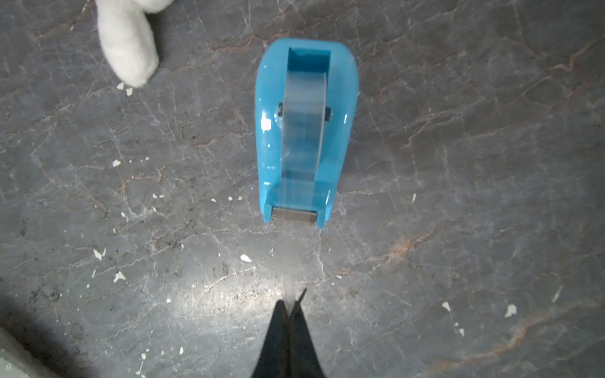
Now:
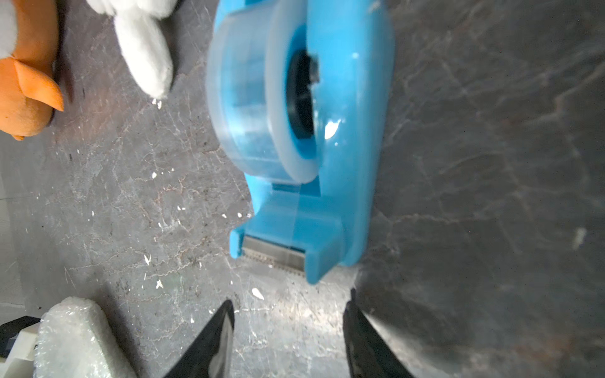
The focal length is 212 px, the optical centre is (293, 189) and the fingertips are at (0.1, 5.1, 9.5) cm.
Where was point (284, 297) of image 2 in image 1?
[269, 255]
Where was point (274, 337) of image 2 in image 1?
[260, 287]
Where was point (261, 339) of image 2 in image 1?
[248, 292]
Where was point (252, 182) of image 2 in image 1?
[263, 169]
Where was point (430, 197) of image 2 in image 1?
[361, 182]
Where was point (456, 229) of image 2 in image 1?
[372, 198]
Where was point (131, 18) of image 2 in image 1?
[125, 9]
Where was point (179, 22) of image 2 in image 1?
[164, 19]
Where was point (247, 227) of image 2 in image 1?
[274, 201]
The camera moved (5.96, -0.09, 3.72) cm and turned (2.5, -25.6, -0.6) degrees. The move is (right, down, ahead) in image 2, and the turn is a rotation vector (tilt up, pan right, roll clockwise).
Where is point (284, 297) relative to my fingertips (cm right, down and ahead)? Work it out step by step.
Match in image 1: (269, 255)
Lens distortion: small
Corrected for the turn = (269, 255) rotated by (-2.5, 25.6, 0.6) degrees = (366, 269)
Parallax in x = 366 - 284 = 82 px
Pixels from centre = 366 - 293 = 73 px
Depth = (focal length · move right - pixels from centre · move ahead) / parallax = (212 · 5.96 - 73 · 3.72) / 82 = (1263.52 - 271.56) / 82 = 991.96 / 82 = 12.1 cm
Right of the camera ≈ -0.5 cm
Down from the camera ≈ 5.7 cm
Offset = (right, down, depth) - fingertips = (-0.5, 5.7, 12.1) - (0.1, 5.1, 9.5) = (-0.6, 0.6, 2.6) cm
If I closed now, would that point be between the fingertips? no
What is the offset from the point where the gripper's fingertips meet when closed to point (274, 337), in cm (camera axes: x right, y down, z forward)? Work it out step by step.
Match in image 1: (260, 287)
Lens distortion: small
Corrected for the turn = (260, 287) rotated by (-2.5, 25.6, 0.6) degrees = (356, 302)
Parallax in x = 356 - 274 = 82 px
Pixels from centre = 356 - 293 = 63 px
Depth = (focal length · move right - pixels from centre · move ahead) / parallax = (212 · 5.96 - 63 · 3.72) / 82 = (1263.52 - 234.36) / 82 = 1029.16 / 82 = 12.6 cm
Right of the camera ≈ -1.1 cm
Down from the camera ≈ 8.2 cm
Offset = (right, down, depth) - fingertips = (-1.1, 8.2, 12.6) - (0.1, 5.1, 9.5) = (-1.2, 3.1, 3.1) cm
If I closed now, would that point be between the fingertips? no
